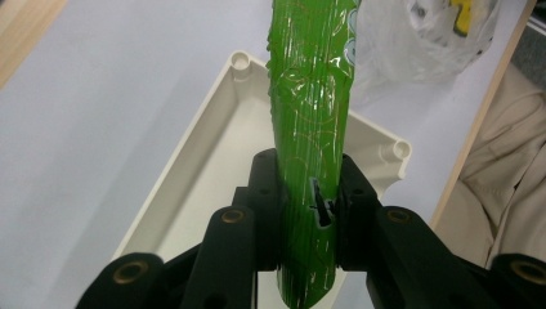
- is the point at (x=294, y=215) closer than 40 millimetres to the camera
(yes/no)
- no
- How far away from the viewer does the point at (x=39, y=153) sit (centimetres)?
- 30.1 centimetres
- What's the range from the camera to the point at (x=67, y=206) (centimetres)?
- 29.9 centimetres
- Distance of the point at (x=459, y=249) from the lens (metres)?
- 0.426 metres
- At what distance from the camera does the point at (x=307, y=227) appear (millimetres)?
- 83 millimetres
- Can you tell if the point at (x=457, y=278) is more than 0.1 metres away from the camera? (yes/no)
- no
